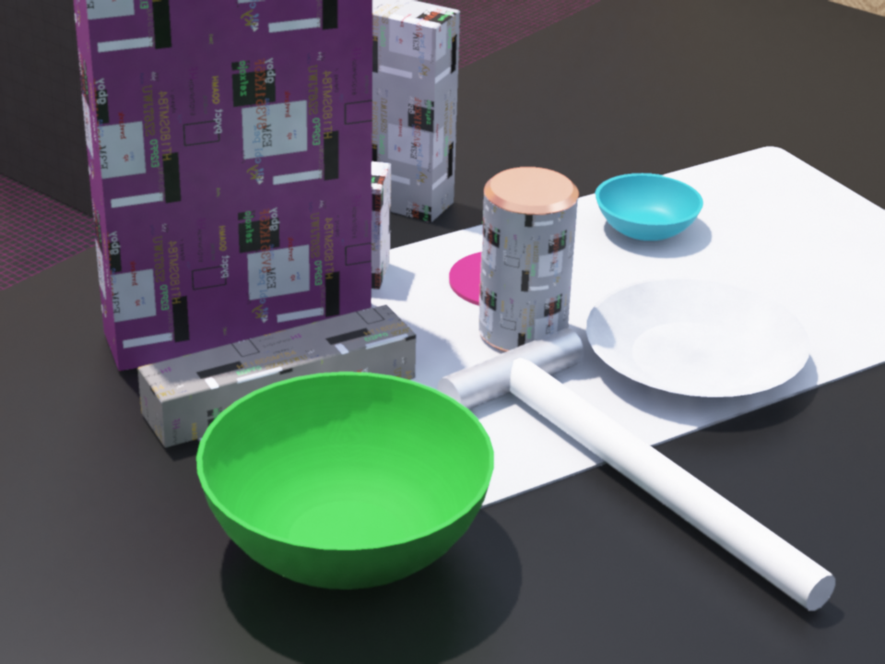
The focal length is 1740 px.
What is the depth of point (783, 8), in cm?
184.4
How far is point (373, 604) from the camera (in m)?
1.030
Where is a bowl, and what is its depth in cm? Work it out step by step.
Pixel: (648, 205)
Edge pixels: (598, 207), (702, 207)
Apparent size = 702 − 598 = 104 px
Real size ≈ 8.6 cm
Distance from the camera = focal length × real size / apparent size = 1740 × 8.6 / 104 = 143.9 cm
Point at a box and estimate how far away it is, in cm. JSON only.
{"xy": [416, 102], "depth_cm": 137.6}
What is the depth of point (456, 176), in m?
1.498
